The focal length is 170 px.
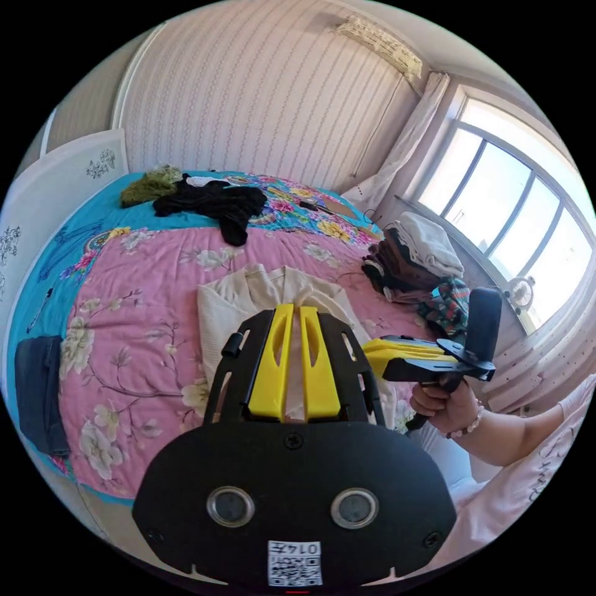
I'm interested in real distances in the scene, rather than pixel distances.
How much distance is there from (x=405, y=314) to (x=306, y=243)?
510 mm

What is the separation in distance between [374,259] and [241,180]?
1.123 meters

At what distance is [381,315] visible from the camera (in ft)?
1.893

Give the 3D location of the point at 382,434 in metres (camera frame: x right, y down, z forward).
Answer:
(0.028, 0.044, 0.046)

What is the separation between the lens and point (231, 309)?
0.388 metres

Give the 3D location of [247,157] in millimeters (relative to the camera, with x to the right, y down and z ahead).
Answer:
(-472, -1287, 1170)

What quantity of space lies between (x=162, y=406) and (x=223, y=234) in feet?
1.843

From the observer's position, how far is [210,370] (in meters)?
0.284

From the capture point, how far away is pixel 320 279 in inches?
22.51

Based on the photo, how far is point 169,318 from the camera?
0.321 meters

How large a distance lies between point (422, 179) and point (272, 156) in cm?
159.2

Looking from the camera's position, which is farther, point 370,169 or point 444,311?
point 370,169

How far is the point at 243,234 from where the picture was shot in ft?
1.855

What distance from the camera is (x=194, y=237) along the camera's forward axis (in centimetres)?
51.9

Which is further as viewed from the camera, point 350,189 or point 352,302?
point 350,189

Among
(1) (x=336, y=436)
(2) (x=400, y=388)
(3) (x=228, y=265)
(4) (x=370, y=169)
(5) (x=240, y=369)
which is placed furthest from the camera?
(4) (x=370, y=169)

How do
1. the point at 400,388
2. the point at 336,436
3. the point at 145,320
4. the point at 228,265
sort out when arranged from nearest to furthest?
1. the point at 336,436
2. the point at 145,320
3. the point at 400,388
4. the point at 228,265

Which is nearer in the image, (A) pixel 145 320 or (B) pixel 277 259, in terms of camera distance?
(A) pixel 145 320

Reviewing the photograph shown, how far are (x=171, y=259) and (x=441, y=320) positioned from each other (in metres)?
0.979

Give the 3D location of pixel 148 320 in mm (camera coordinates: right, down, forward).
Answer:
(-336, 37, 294)

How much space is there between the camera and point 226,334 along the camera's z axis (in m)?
0.345

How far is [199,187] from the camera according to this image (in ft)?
2.455

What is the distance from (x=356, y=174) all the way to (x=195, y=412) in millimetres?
2254
